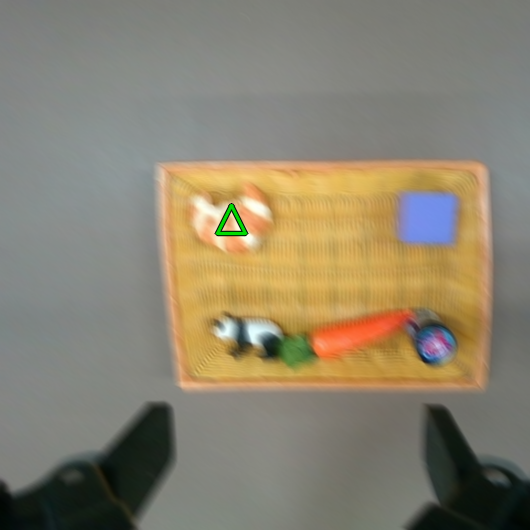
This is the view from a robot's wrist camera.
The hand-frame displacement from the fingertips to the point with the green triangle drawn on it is 10.7 cm to the left, 9.2 cm up and 37.7 cm forward.
